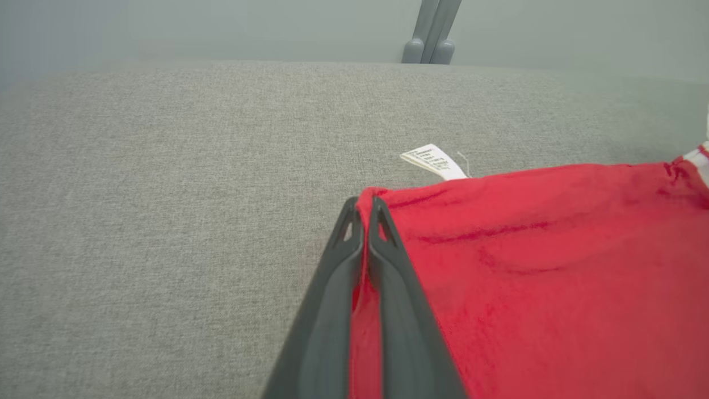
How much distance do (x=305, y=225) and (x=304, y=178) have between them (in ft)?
0.12

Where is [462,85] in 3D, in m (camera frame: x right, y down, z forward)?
(0.110, -0.117, 0.277)

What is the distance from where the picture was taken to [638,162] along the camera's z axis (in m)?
0.24

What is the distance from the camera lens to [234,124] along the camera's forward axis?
0.22 m

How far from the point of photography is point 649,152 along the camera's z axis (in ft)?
0.81

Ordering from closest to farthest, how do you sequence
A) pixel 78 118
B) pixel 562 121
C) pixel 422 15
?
pixel 78 118 → pixel 562 121 → pixel 422 15

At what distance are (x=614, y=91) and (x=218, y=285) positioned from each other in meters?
0.45

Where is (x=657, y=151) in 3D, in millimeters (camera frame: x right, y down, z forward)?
(291, -46, 248)

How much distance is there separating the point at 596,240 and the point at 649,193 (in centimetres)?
7.7

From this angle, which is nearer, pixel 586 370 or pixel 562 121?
pixel 586 370

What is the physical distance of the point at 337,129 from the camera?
22.1cm

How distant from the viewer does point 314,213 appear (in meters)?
0.18

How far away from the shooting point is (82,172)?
0.18 m

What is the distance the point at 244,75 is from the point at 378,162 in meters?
0.16

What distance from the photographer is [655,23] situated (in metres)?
0.55

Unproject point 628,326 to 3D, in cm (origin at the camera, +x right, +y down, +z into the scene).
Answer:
(17.0, 7.9, 16.3)

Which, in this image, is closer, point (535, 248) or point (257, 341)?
point (257, 341)

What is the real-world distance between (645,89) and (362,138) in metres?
0.38

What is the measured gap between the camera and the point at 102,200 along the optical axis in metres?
0.17

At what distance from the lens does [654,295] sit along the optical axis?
174 mm

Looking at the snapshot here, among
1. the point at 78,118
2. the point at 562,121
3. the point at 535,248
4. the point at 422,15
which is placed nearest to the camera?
the point at 535,248

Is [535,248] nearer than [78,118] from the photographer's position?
Yes

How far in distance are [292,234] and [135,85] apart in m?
0.21
